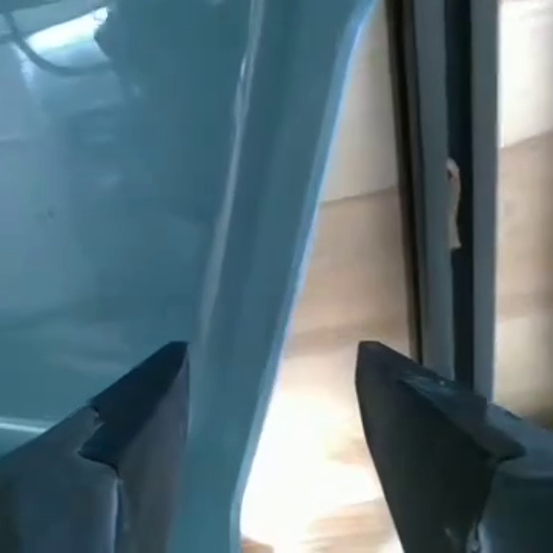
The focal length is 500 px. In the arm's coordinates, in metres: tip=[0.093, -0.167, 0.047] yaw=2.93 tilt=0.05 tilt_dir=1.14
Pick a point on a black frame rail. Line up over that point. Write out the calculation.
Black frame rail: pixel (443, 29)
Spot straight below the gripper: (258, 275)
Gap right in the image ≈ 0.043 m
Gap up in the image ≈ 0.070 m
Image right, in the arm's axes = (cos(yaw), sin(yaw)) = (cos(2.93), sin(2.93)) = (-0.978, 0.210)
Image up, in the arm's axes = (-sin(yaw), cos(yaw)) = (-0.210, -0.978)
Move = gap right × image right + gap up × image up = 0.043 × (-0.978, 0.210) + 0.070 × (-0.210, -0.978) = (-0.057, -0.059) m
Target = tip + move = (0.093, -0.167) + (-0.057, -0.059) = (0.036, -0.226) m
Distance to move = √((-0.057)² + (-0.059)²) = 0.082 m
Lined up already (within 0.02 m)? 0.082 ≥ 0.02, so no
